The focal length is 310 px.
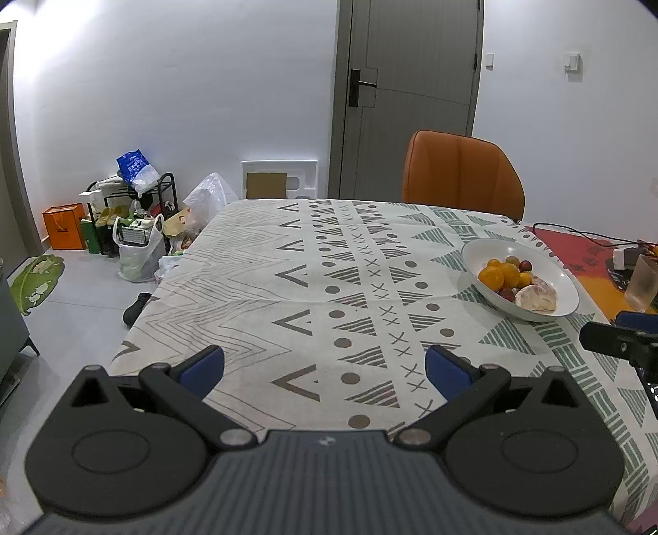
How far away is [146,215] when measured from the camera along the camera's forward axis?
1.587m

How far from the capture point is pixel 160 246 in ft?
5.208

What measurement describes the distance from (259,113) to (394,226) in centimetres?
140.7

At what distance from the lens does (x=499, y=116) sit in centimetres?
132.4

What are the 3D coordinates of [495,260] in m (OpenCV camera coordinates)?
(0.268, -0.023, 0.432)

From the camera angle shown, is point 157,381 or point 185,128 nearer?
point 157,381

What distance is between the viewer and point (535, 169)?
1.119 metres

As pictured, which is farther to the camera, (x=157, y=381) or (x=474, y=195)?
(x=474, y=195)

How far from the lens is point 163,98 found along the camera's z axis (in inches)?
56.43

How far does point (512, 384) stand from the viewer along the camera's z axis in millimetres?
81

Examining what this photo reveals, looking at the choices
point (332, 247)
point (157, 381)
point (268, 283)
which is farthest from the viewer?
point (332, 247)

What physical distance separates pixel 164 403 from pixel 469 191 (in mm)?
1038

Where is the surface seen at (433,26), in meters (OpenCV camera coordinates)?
(0.629, -1.463, 1.276)

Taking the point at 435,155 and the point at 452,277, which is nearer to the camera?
the point at 452,277

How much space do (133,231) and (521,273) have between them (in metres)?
1.751

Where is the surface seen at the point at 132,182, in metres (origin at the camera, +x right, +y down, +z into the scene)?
(-1.149, -0.547, 1.492)

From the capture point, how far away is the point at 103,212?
1.653 metres

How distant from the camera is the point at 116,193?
1.585 m

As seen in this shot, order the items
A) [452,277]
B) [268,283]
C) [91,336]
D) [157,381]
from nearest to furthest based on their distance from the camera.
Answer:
1. [157,381]
2. [268,283]
3. [452,277]
4. [91,336]

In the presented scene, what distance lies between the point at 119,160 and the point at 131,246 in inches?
21.10

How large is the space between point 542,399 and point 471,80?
2037 millimetres

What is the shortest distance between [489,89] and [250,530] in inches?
78.26

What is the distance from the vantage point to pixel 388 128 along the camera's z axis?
1.642 m
